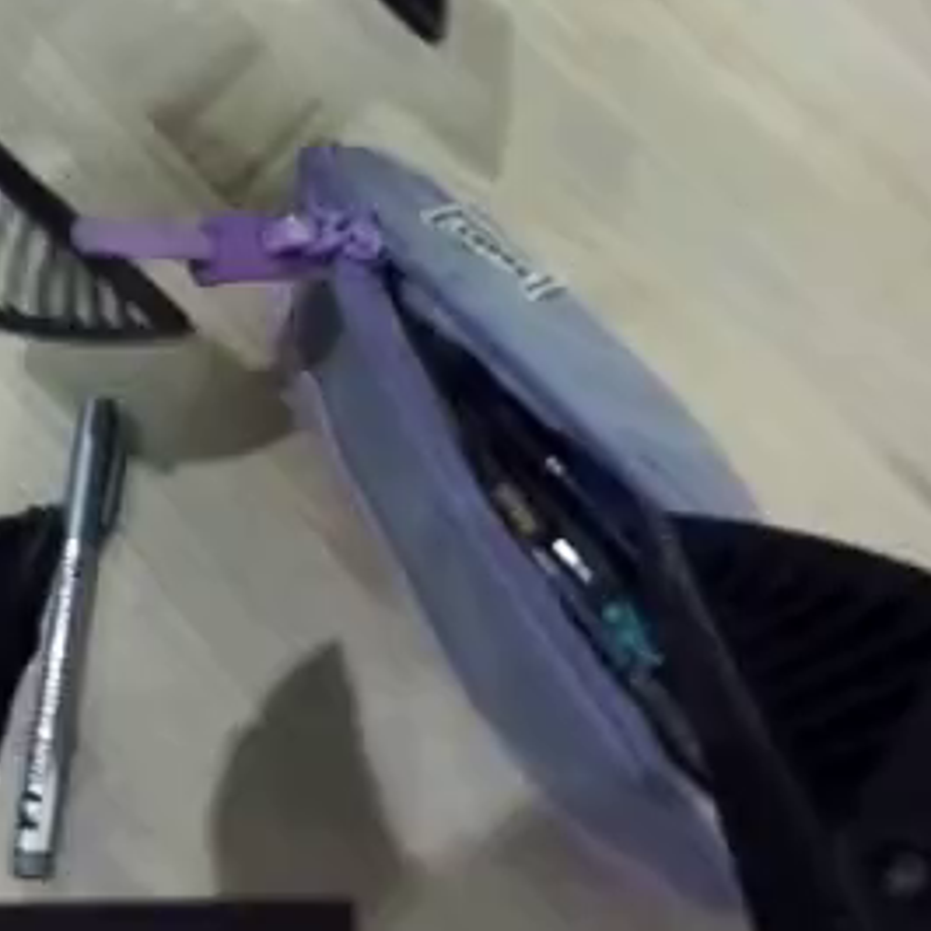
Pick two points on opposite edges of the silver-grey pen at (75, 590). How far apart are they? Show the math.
Physical size ≈ 14.2 cm
Edges: (25, 877), (109, 402)
Apparent size = √((109 - 25)² + (877 - 402)²) = 482 px
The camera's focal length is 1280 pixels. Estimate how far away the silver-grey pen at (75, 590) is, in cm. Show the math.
Distance from the camera = focal length · physical size / apparent size = 1280 · 14.2 / 482 = 37.7 cm
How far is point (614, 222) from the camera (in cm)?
39.4
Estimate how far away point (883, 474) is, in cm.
36.2
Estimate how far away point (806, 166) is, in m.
0.388
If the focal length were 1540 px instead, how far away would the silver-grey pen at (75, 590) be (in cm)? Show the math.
Distance from the camera = focal length · physical size / apparent size = 1540 · 14.2 / 482 = 45.4 cm
